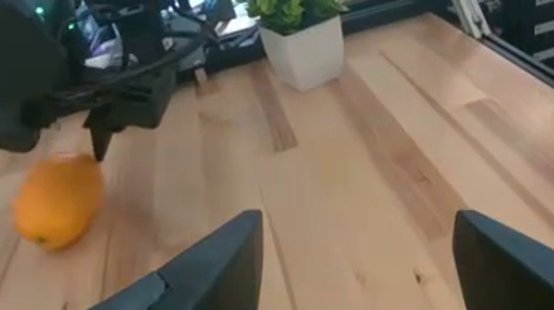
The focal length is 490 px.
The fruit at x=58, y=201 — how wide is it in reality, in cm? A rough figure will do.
6
